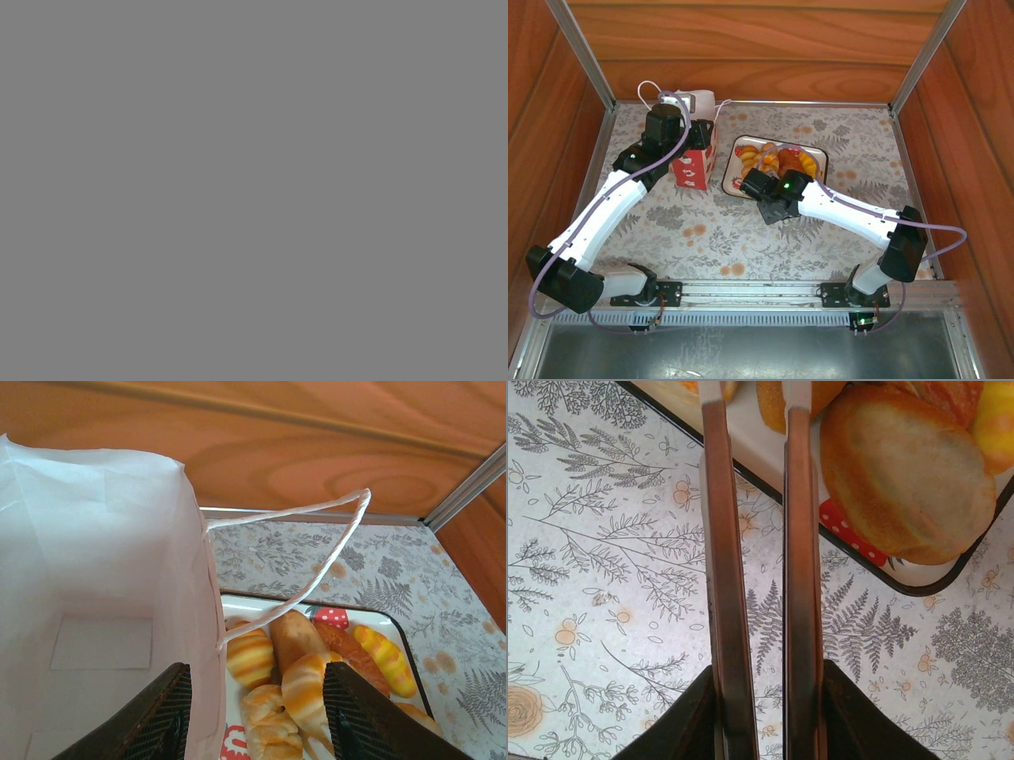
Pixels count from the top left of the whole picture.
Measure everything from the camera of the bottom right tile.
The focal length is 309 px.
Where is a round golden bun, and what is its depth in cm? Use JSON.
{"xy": [907, 468], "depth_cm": 18.5}
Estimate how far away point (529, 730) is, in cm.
22.3
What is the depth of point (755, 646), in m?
0.246
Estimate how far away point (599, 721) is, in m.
0.231
